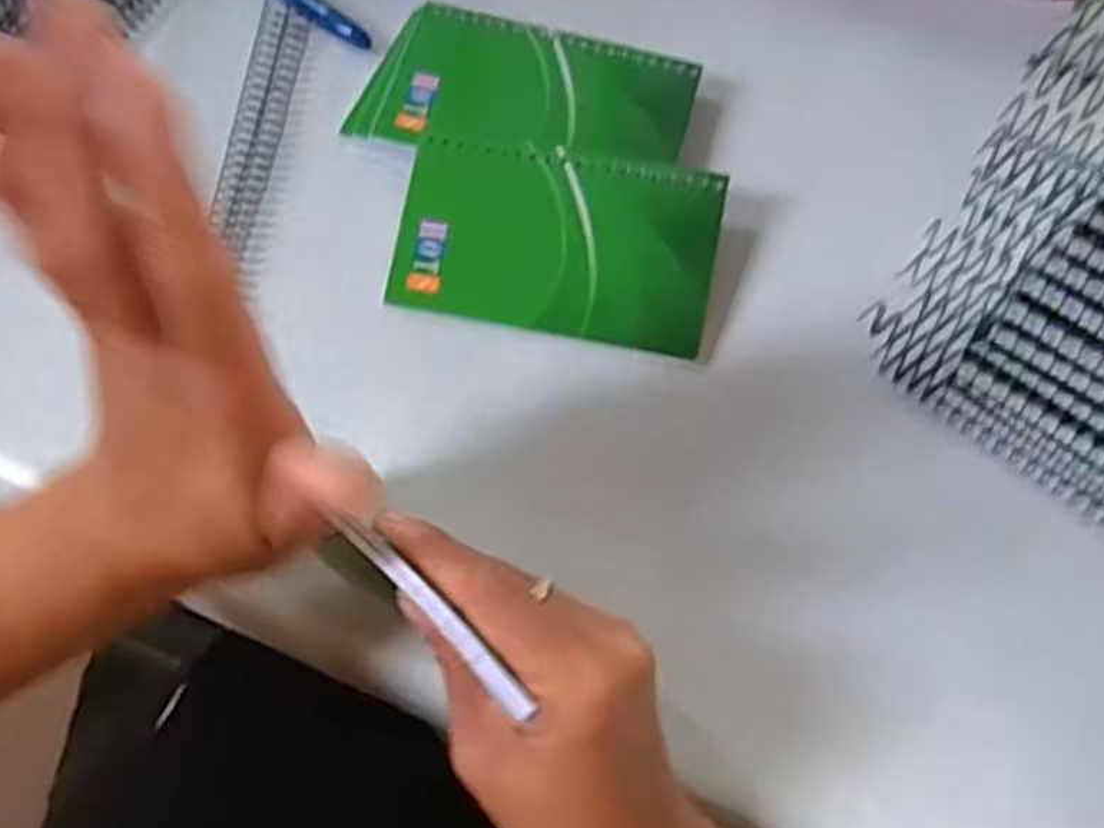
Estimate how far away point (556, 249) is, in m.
0.393
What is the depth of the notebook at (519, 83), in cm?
42.0
